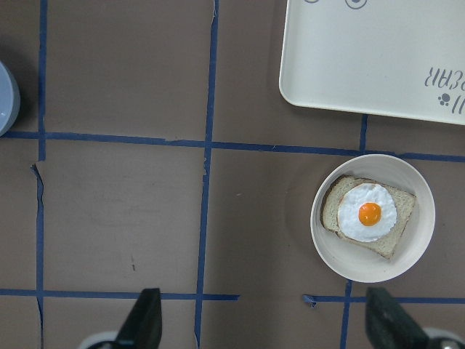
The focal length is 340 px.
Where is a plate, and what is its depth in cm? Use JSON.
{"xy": [354, 262], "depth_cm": 53.6}
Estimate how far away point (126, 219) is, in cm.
50.9
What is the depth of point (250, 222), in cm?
52.5
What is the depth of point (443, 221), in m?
0.553
